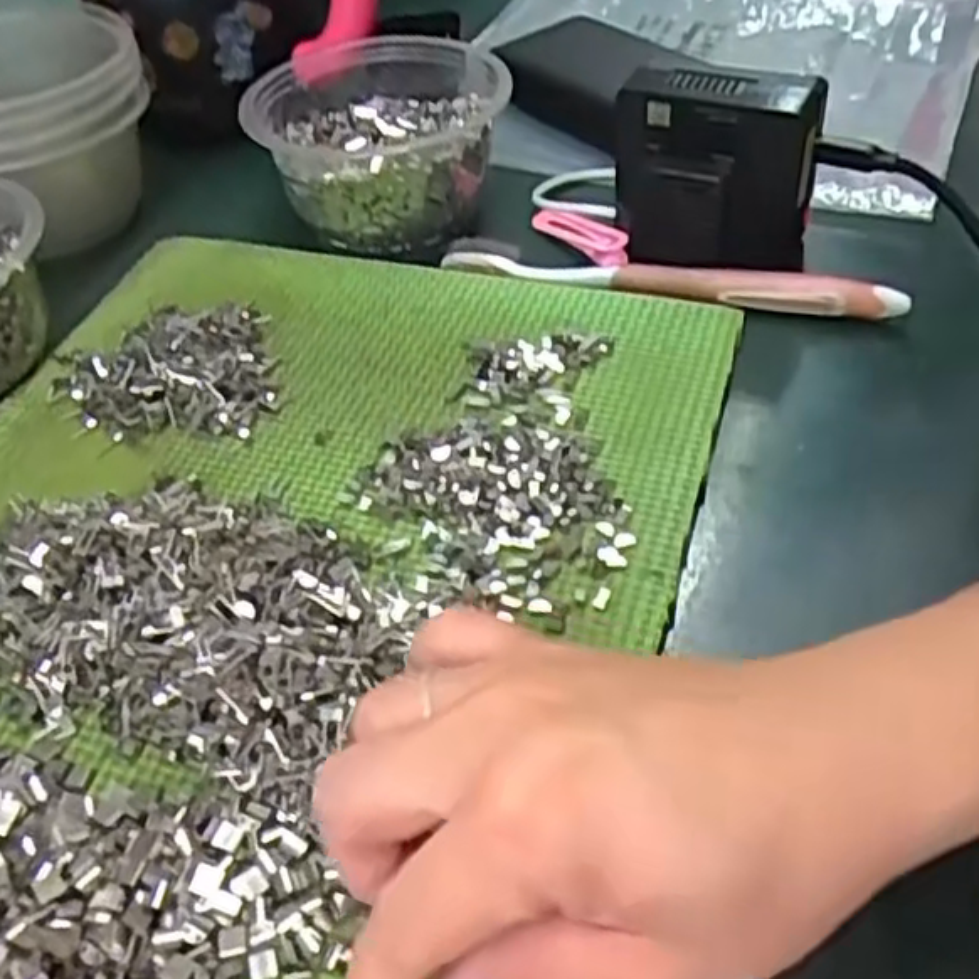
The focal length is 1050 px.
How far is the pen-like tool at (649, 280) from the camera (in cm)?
41.8
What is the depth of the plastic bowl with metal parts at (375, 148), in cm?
48.0
